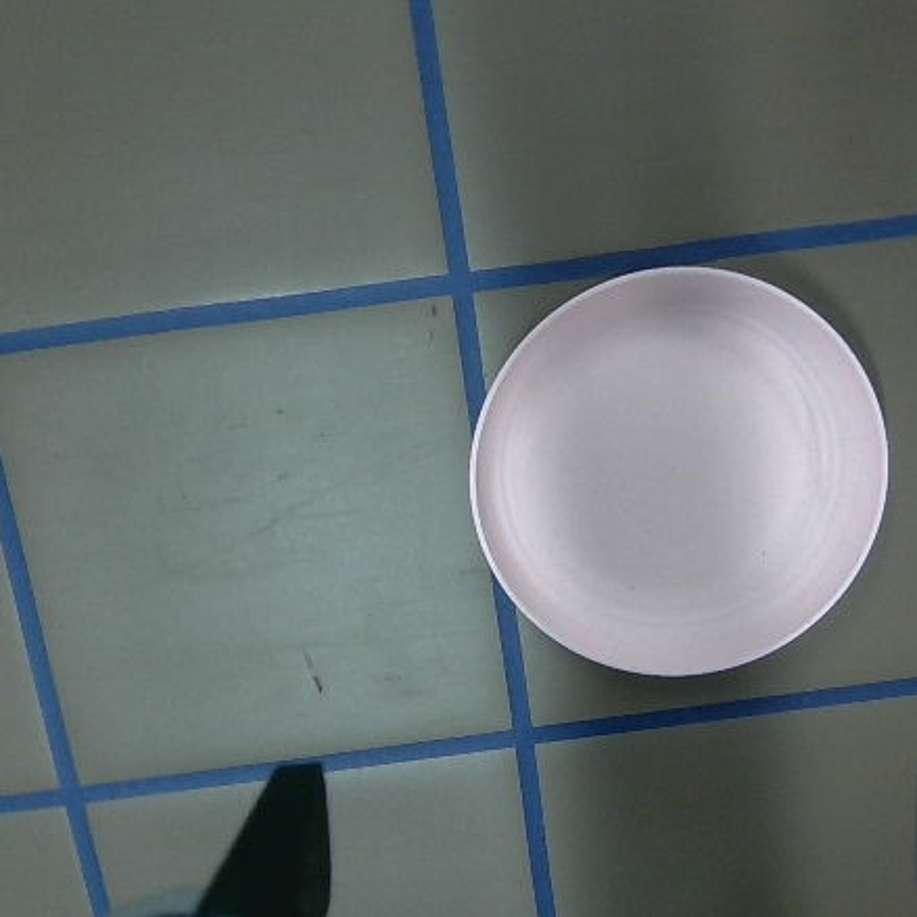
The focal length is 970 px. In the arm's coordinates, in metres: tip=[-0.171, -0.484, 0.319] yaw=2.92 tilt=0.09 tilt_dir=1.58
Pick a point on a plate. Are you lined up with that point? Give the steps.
Plate: pixel (682, 473)
Going straight down, the gripper lands at: (552, 429)
Offset right in the image ≈ 0.065 m
Offset up in the image ≈ -0.023 m
Image right, in the arm's axes = (cos(yaw), sin(yaw)) = (cos(2.92), sin(2.92)) = (-0.976, 0.220)
Image up, in the arm's axes = (-sin(yaw), cos(yaw)) = (-0.220, -0.976)
Move = offset right * image right + offset up * image up = 0.065 * (-0.976, 0.220) + (-0.023) * (-0.220, -0.976) = (-0.058, 0.037) m
Target = tip + move = (-0.171, -0.484) + (-0.058, 0.037) = (-0.229, -0.447) m
Length of the move = sqrt((-0.058)^2 + 0.037^2) = 0.069 m
Lined up (within 0.02 m)? 0.069 >= 0.02, so no
